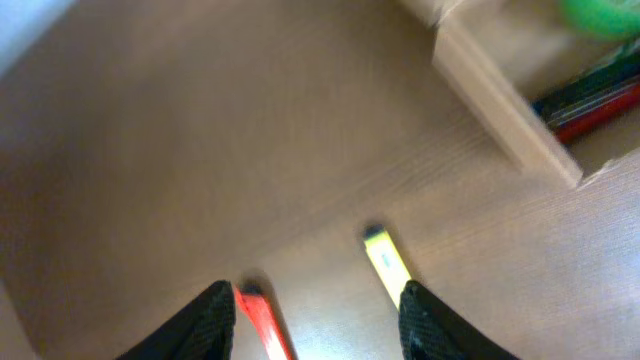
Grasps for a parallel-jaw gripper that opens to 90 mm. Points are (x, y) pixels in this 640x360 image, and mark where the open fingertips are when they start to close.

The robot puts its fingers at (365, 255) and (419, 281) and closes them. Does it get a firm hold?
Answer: No

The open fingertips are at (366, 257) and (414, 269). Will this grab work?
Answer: No

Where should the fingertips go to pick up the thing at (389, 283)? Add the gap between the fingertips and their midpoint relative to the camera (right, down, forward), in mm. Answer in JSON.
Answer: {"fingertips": [[369, 271], [412, 254]], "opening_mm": 49, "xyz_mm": [71, 84, 332]}

